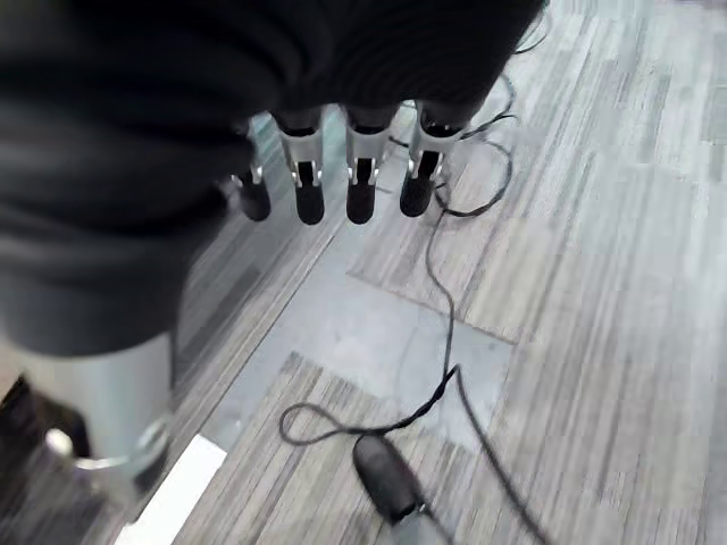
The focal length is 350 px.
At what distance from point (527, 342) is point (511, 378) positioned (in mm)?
69

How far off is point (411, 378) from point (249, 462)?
0.28 metres

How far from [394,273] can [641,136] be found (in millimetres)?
608

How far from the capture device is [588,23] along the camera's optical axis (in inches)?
36.13

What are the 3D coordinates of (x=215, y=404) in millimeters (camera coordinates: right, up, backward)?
(-231, -185, -587)

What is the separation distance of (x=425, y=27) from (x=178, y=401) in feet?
2.14

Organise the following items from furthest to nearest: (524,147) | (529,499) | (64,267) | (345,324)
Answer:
1. (524,147)
2. (345,324)
3. (529,499)
4. (64,267)

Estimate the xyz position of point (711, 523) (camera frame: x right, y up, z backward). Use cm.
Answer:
(47.5, -30.9, -46.3)

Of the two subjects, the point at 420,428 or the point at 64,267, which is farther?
the point at 420,428

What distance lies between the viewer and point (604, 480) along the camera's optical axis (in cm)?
49.5

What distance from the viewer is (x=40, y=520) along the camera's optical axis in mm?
539

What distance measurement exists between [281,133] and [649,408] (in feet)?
2.13

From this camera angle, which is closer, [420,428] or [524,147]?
[420,428]

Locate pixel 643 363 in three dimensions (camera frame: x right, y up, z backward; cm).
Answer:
(45.1, -11.1, -55.9)

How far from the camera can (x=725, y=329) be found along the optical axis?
573 mm

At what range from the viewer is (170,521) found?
52.6 cm

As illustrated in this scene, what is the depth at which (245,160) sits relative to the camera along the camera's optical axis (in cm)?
7.0

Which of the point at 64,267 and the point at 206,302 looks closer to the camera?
the point at 64,267

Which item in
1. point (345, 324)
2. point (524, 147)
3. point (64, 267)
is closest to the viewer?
point (64, 267)

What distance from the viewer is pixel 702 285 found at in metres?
0.61

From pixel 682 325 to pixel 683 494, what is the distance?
0.849 feet

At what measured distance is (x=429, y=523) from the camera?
0.50m

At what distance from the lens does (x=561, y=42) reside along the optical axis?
89.2 cm
